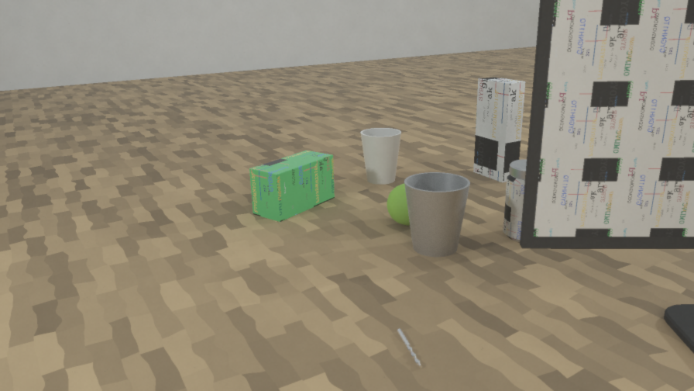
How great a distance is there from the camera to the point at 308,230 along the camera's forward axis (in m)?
0.833

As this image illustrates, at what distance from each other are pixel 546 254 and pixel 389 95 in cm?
135.2

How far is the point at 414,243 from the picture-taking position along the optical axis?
75.1 cm

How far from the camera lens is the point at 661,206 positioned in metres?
0.469

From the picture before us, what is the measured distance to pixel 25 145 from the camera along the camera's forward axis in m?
1.399

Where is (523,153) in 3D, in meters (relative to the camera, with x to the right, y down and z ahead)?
(0.382, -0.091, 1.219)

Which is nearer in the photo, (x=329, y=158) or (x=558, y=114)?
(x=558, y=114)

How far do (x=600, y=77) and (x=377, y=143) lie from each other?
582 mm

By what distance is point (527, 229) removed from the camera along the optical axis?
482 millimetres

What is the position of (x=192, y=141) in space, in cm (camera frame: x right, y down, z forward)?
(-38.3, -13.4, 139.6)

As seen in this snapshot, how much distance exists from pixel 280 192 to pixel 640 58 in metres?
0.545

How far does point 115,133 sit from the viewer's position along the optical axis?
1.512m

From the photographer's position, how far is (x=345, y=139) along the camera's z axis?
1.382 meters

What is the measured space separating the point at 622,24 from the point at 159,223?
69.5 cm

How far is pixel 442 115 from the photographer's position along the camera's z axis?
163.9 cm

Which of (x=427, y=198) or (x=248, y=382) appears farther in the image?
(x=427, y=198)

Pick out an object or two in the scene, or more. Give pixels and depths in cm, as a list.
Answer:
- cup (380, 153): 100.9 cm
- box (292, 185): 87.5 cm

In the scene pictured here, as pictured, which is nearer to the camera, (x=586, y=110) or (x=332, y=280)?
(x=586, y=110)
